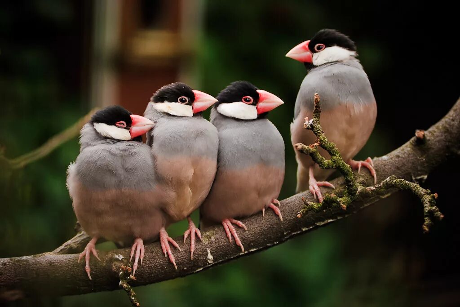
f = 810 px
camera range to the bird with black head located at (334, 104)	46.6 cm
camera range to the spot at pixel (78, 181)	42.1 cm
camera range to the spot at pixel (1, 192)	39.9 cm
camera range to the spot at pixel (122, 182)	41.6 cm
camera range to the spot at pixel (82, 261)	43.2 cm
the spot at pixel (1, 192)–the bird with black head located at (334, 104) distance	19.2 cm
